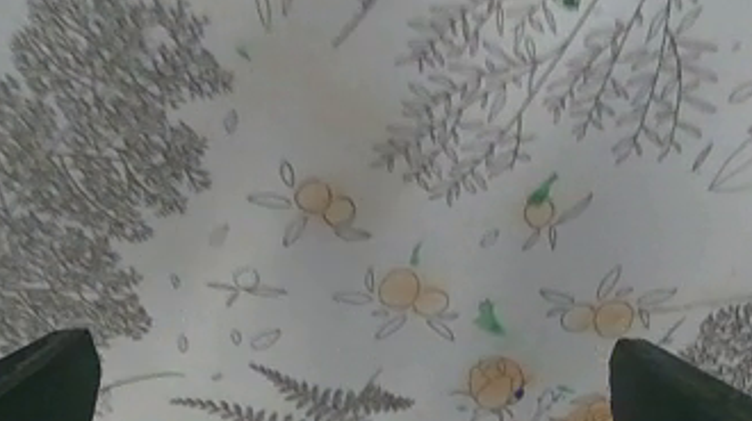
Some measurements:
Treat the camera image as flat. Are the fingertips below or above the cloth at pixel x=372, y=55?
Below.
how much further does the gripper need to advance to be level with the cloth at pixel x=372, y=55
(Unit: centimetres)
Approximately 8.7 centimetres.
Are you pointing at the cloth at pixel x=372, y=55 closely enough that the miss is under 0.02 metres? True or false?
True.
